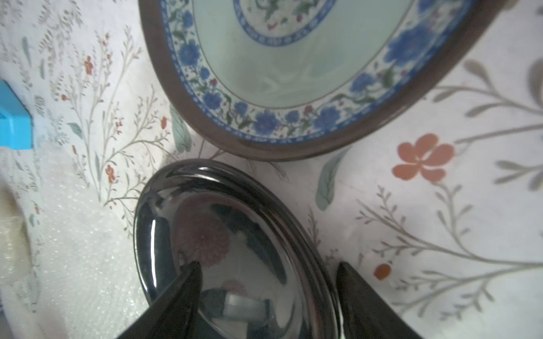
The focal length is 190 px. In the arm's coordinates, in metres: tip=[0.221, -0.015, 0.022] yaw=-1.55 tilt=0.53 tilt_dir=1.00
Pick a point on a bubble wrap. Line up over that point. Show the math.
Bubble wrap: at (91, 298)
Where the gripper would land: (276, 264)
Offset right in the image ≈ -0.282 m
Offset up in the image ≈ -0.147 m
Image right, in the arm's axes = (cos(yaw), sin(yaw)) = (cos(-1.55), sin(-1.55)) = (0.021, -1.000)
Image up, in the arm's axes = (-sin(yaw), cos(yaw)) = (1.000, 0.021)
Move = offset right · image right + offset up · image up = -0.282 · (0.021, -1.000) + (-0.147) · (1.000, 0.021) = (-0.153, 0.279) m
Goal = tip + move = (0.221, -0.015) + (-0.153, 0.279) = (0.068, 0.264) m
Distance to move = √((-0.153)² + 0.279²) = 0.318 m
Lined up already (within 0.02 m)? 0.318 ≥ 0.02, so no
